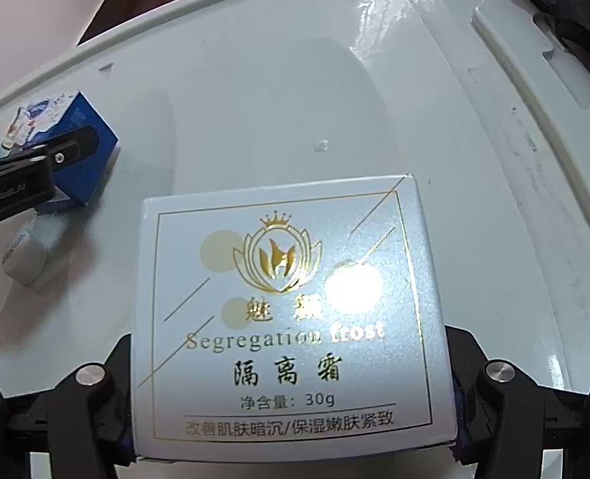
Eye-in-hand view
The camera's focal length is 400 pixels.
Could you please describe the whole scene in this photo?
A white box with gold decoration and Chinese and English lettering is held between two black gripper jaws above a pale, glossy surface. A small blue and white box and a small white cylindrical object sit at the left, partly behind another black mechanical part. A dark object is partly visible in the top right corner.

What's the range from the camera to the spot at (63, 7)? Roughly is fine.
38 inches.

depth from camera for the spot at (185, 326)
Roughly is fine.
3 inches.

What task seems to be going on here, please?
Picking up or moving a box

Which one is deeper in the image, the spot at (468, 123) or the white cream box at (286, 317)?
The spot at (468, 123).

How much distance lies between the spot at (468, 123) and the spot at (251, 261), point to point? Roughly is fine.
6 inches.

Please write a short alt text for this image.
Gripper holding a boxed cosmetic cream

